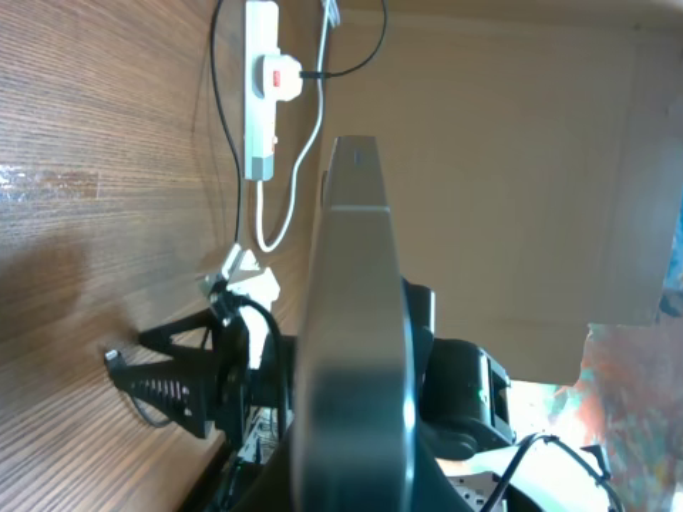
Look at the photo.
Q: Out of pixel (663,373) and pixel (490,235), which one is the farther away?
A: pixel (663,373)
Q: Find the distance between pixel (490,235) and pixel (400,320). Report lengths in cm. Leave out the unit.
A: 97.6
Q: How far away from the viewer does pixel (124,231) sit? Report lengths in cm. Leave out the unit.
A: 34.1
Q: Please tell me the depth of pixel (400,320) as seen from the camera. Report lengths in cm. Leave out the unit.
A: 6.7
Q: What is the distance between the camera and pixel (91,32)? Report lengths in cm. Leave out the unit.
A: 28.2
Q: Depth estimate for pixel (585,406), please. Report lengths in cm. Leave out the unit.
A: 258.7
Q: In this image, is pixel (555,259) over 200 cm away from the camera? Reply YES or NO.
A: NO
